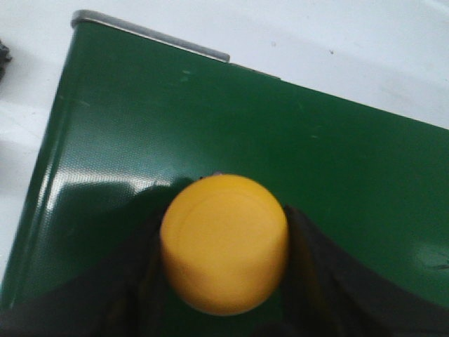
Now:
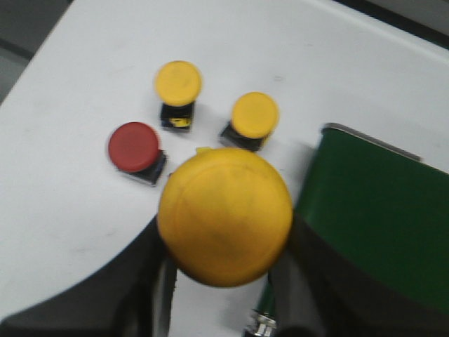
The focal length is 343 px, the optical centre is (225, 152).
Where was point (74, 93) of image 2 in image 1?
out of view
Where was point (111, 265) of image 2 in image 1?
on the gripper
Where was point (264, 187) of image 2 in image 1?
moved
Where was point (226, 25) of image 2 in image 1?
out of view
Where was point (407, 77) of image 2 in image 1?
out of view
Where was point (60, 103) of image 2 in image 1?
out of view
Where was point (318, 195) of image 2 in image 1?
[64, 133]
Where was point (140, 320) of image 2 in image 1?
on the gripper
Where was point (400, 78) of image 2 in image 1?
out of view
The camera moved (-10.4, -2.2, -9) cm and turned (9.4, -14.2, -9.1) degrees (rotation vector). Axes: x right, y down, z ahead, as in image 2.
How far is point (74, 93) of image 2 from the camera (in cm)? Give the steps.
Match in image 1: out of view, so can't triangulate
Depth by eye ≈ 33.5 cm
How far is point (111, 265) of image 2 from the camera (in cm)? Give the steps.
Match in image 1: it moves with the camera, so can't triangulate
Depth by eye ≈ 8.3 cm
